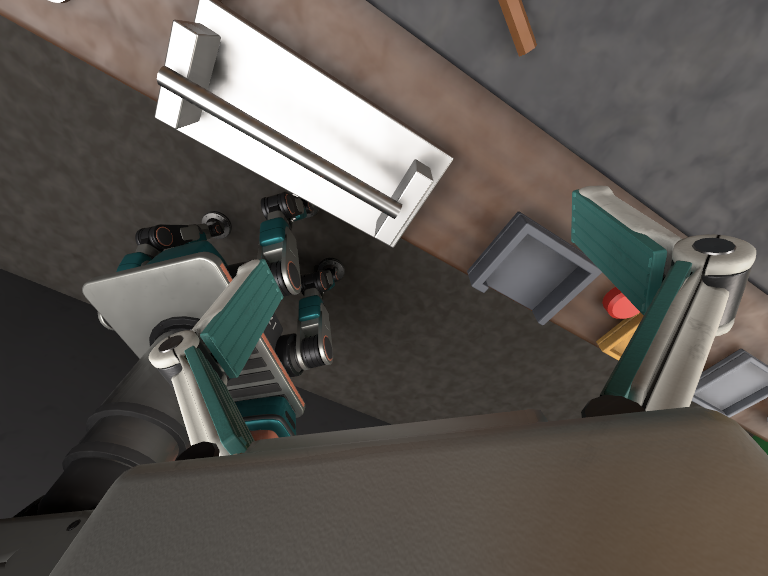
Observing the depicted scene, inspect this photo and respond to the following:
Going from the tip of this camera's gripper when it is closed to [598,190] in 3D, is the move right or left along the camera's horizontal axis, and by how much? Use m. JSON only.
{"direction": "right", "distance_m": 0.072}

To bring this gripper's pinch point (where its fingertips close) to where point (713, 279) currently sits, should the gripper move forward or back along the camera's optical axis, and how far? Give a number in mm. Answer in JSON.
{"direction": "back", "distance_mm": 78}

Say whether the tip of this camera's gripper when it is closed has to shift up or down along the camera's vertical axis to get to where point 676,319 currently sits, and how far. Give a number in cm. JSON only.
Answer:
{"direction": "down", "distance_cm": 2.6}

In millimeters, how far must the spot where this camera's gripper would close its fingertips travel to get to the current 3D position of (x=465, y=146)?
249

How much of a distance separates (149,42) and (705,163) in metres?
0.556

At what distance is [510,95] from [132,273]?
70.8 cm

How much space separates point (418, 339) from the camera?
147.7 cm

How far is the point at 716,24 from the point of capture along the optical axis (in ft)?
0.977

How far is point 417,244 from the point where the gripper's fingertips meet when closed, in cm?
27.0

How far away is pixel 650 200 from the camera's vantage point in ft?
1.255

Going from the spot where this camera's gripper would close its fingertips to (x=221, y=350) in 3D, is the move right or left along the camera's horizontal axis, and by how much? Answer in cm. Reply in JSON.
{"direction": "left", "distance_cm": 7.5}

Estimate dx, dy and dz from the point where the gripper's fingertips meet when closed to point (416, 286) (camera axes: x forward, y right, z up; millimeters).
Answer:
(1160, 109, -13)

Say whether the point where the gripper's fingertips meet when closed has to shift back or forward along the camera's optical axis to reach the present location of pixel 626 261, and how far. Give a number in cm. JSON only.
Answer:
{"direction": "back", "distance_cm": 5.4}

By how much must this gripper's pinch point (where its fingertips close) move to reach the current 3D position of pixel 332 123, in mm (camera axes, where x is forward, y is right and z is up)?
(174, -63, 141)

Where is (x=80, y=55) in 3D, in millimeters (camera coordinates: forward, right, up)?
(340, -291, 223)

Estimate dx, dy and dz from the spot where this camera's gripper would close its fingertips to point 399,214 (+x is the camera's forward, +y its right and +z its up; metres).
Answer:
(0.177, 0.002, 0.053)

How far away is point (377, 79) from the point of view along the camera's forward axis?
0.340m

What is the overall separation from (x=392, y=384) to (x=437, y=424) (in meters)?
1.632

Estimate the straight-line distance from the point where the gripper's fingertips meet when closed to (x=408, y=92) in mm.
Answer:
245

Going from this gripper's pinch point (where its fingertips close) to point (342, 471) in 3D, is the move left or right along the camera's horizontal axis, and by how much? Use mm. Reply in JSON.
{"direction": "left", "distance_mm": 19}
